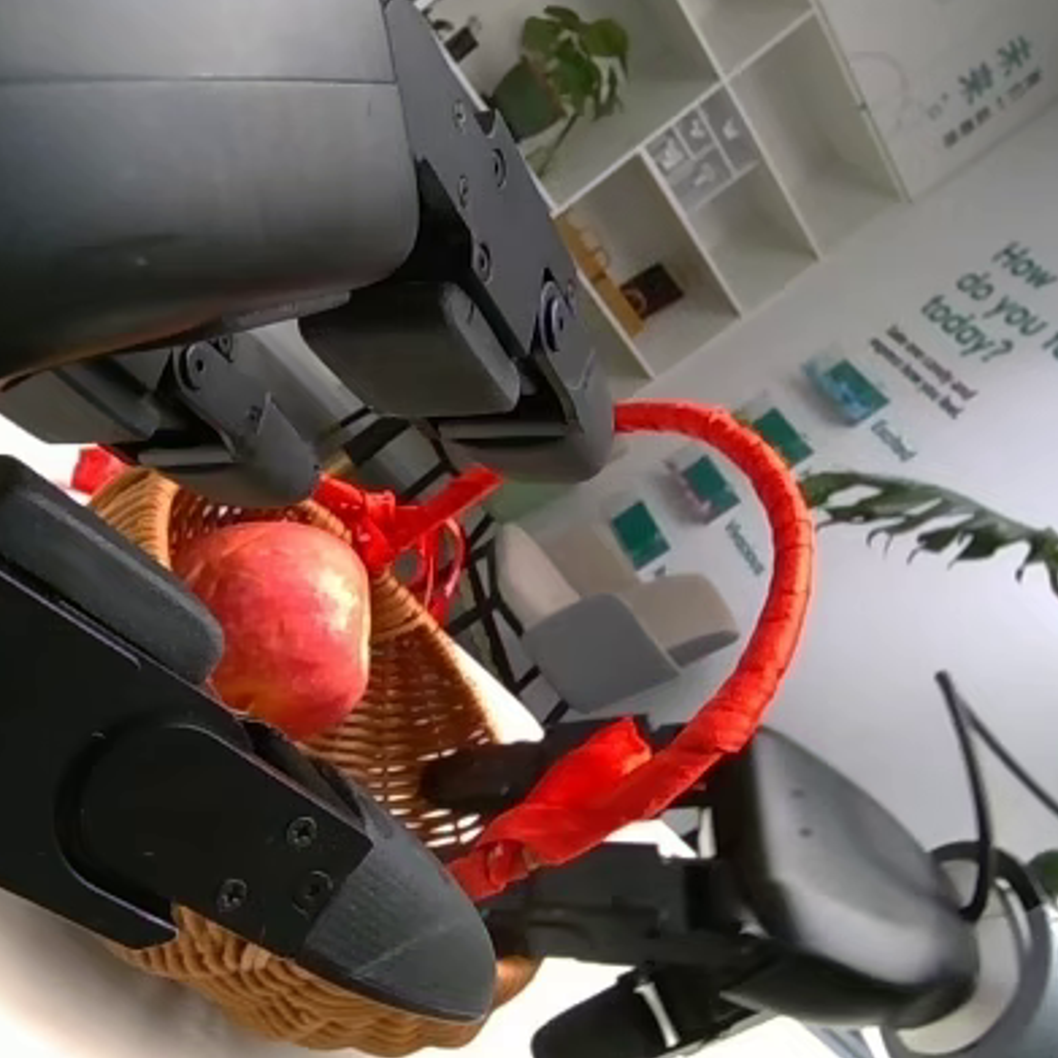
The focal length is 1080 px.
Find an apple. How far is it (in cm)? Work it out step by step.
Position in the image: (282, 588)
Opposite edges: (256, 524), (322, 732)
Size in pixels = sqrt((322 - 256)^2 + (732 - 524)^2) = 218 px
Actual size: about 6.4 cm
Distance from the camera = focal length * actual size / size in pixels = 1080 * 6.4 / 218 = 31.7 cm
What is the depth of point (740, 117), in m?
3.655
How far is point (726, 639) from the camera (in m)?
2.906
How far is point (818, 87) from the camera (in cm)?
366.3
